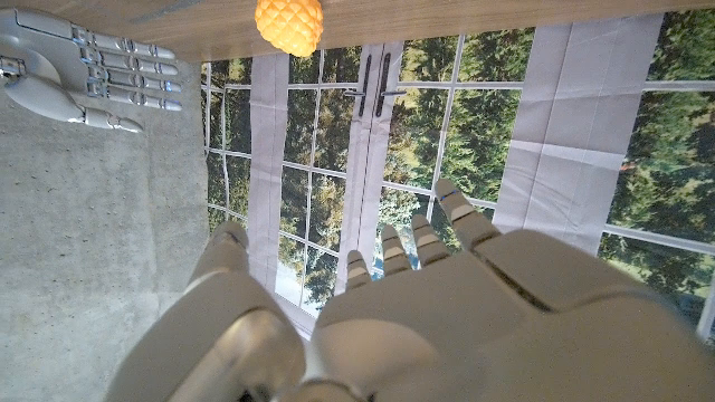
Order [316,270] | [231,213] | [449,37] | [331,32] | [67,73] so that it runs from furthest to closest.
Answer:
[231,213] > [316,270] > [331,32] > [449,37] > [67,73]

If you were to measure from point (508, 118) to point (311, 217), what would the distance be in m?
0.50

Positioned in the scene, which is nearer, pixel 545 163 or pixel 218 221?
pixel 545 163

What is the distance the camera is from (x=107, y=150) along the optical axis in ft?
2.41

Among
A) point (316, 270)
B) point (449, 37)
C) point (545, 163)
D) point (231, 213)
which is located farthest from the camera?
point (231, 213)

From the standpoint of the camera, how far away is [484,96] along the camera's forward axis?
45.6cm

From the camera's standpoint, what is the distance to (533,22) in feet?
1.31

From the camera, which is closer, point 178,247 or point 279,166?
point 279,166

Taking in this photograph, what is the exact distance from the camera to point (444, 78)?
487 mm

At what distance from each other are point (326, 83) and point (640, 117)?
22.72 inches

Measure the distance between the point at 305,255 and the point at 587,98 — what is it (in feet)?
2.21

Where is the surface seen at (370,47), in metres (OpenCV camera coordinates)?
(0.041, -0.330, 0.558)

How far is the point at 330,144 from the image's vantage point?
0.64m

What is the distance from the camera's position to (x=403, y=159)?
541mm

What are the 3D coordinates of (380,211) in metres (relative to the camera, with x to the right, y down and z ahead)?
(0.067, 0.009, 0.584)

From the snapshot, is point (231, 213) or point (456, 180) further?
point (231, 213)

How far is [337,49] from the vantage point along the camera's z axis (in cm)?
60.1

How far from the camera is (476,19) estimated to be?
0.41 meters

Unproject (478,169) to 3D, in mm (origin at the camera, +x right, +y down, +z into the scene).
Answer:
(240, -67, 471)

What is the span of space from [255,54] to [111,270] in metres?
0.77

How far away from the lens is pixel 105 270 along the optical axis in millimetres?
776

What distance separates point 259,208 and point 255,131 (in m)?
0.23

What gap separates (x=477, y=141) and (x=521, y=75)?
0.12m
